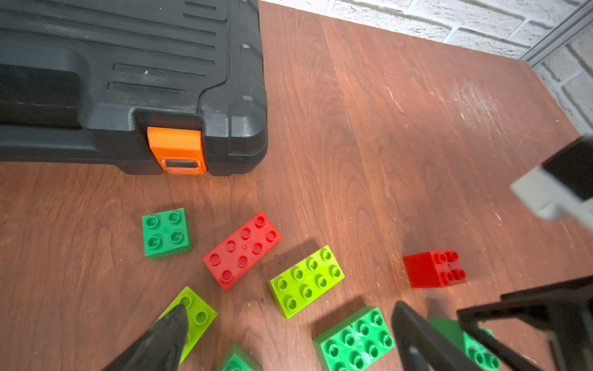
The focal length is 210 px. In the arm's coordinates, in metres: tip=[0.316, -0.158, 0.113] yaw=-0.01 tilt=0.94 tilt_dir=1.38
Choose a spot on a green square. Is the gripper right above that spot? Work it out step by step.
Green square: pixel (167, 233)
Going straight down, the gripper lands at: (264, 303)
Offset right in the image ≈ -0.087 m
Offset up in the image ≈ 0.050 m
Image right, in the arm's axes = (cos(yaw), sin(yaw)) = (cos(-0.01), sin(-0.01)) = (1.000, -0.010)
Image up, in the arm's axes = (-sin(yaw), cos(yaw)) = (0.010, 1.000)
Move = offset right * image right + offset up * image up = -0.087 * (1.000, -0.010) + 0.050 * (0.010, 1.000) = (-0.086, 0.051) m
Goal = tip + move = (0.316, -0.158) + (-0.086, 0.051) = (0.230, -0.107) m
Distance to move = sqrt((-0.086)^2 + 0.051^2) = 0.100 m
Lined up (within 0.02 m)? 0.100 >= 0.02, so no
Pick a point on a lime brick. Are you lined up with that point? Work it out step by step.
Lime brick: pixel (195, 316)
Going straight down, the gripper lands at: (264, 303)
Offset right in the image ≈ -0.053 m
Offset up in the image ≈ -0.007 m
Image right, in the arm's axes = (cos(yaw), sin(yaw)) = (cos(-0.01), sin(-0.01)) = (1.000, -0.010)
Image up, in the arm's axes = (-sin(yaw), cos(yaw)) = (0.010, 1.000)
Move = offset right * image right + offset up * image up = -0.053 * (1.000, -0.010) + (-0.007) * (0.010, 1.000) = (-0.053, -0.006) m
Goal = tip + move = (0.316, -0.158) + (-0.053, -0.006) = (0.263, -0.164) m
Distance to move = sqrt((-0.053)^2 + (-0.006)^2) = 0.053 m
Lined up (within 0.02 m)? 0.053 >= 0.02, so no
